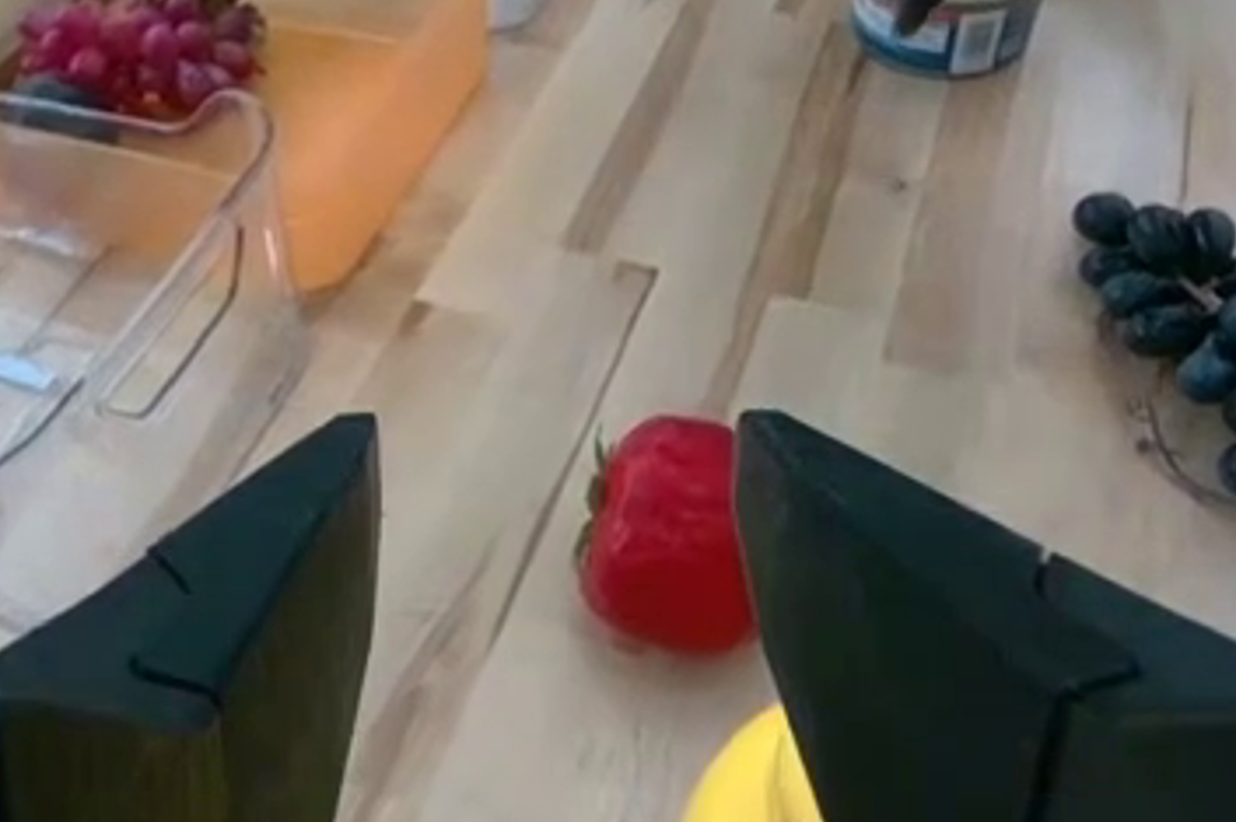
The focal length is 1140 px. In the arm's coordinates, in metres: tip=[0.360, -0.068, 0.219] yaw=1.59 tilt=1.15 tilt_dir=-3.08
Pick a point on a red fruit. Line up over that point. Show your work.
Red fruit: at (656, 547)
Spot straight below the gripper: below the image
Gap right in the image ≈ 0.022 m
Gap up in the image ≈ 0.099 m
Image right, in the arm's axes = (cos(yaw), sin(yaw)) = (cos(1.59), sin(1.59)) = (-0.019, 1.000)
Image up, in the arm's axes = (-sin(yaw), cos(yaw)) = (-1.000, -0.019)
Move = gap right × image right + gap up × image up = 0.022 × (-0.019, 1.000) + 0.099 × (-1.000, -0.019) = (-0.099, 0.020) m
Target = tip + move = (0.360, -0.068) + (-0.099, 0.020) = (0.261, -0.048) m
Length of the move = √((-0.099)² + 0.020²) = 0.101 m
Lined up to begin with (within 0.02 m)? 0.101 ≥ 0.02, so no
